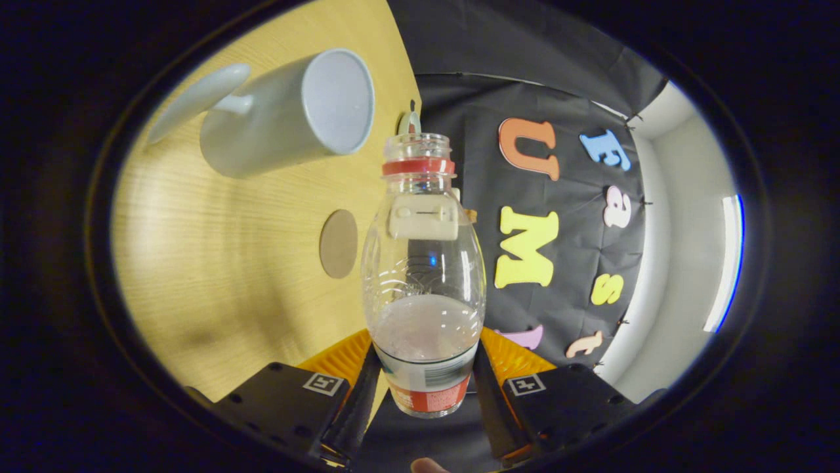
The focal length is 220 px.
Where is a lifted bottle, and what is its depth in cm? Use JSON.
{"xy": [423, 276], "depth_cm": 8.8}
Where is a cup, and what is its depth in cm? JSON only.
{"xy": [289, 115], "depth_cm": 5.4}
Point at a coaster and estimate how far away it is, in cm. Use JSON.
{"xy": [338, 243], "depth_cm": 27.8}
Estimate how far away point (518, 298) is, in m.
0.840
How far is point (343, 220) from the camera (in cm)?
28.8
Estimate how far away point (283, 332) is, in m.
0.166
